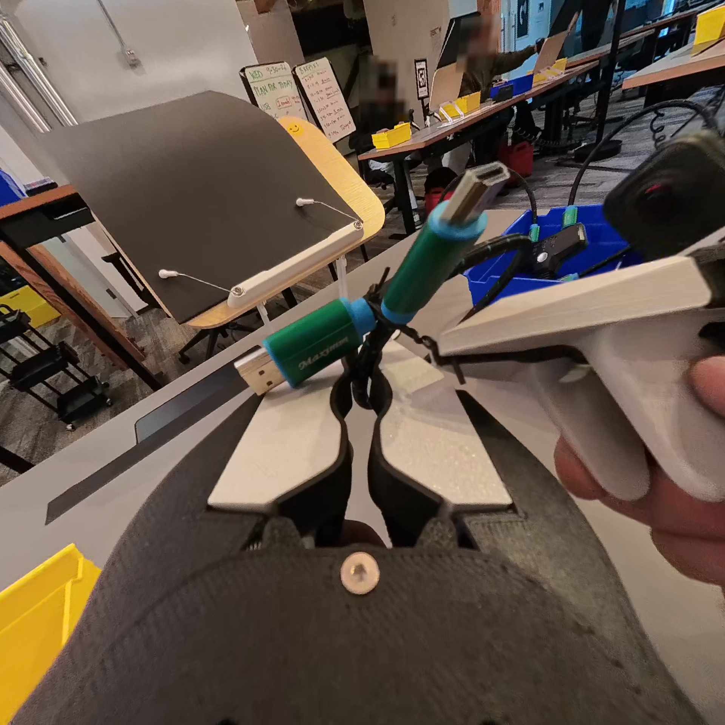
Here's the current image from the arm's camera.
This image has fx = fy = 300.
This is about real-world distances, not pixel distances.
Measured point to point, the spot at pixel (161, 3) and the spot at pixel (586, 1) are 4.90 m apart.
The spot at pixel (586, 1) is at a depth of 3.72 m.
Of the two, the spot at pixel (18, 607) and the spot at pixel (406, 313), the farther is the spot at pixel (18, 607).
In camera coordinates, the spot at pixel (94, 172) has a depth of 0.39 m.
